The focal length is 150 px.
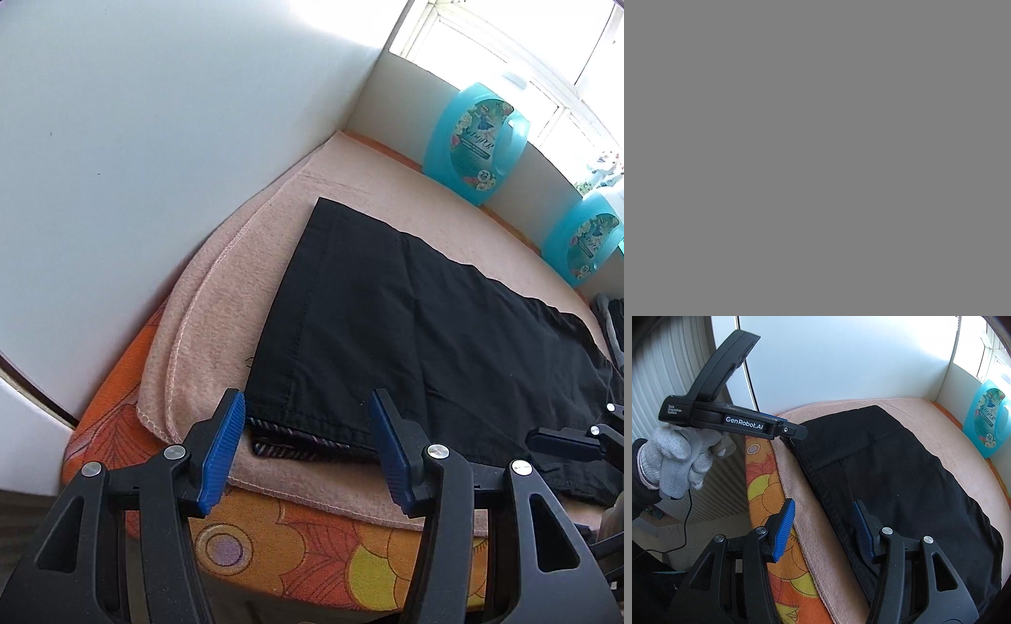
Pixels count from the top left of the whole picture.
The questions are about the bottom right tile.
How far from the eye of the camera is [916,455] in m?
0.20

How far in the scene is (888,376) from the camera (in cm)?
26.2

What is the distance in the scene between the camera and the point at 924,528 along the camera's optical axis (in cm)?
12.8

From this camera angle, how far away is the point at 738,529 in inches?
27.94

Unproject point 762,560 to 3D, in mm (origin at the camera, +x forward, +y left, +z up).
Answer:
(55, 29, -45)

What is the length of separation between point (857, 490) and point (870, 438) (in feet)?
0.30

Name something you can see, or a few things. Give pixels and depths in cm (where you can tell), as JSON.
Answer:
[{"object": "cable", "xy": [687, 517]}, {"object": "pants", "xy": [904, 481], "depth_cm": 16.6}, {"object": "radiator", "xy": [667, 375]}, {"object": "towel", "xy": [802, 505], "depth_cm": 15.2}]

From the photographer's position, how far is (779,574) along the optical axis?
107mm

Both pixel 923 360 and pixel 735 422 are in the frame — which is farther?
pixel 923 360

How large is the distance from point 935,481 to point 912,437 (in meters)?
0.09

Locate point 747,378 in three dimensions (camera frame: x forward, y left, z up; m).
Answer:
(0.174, 0.117, 0.137)

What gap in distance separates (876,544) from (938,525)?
13.6 cm

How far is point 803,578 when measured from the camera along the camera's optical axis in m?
0.11

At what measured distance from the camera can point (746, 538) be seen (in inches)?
2.62

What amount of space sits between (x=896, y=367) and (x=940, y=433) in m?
0.18

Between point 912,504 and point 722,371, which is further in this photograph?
point 912,504

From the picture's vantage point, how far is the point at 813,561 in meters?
0.12

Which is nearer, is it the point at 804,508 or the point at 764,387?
the point at 804,508
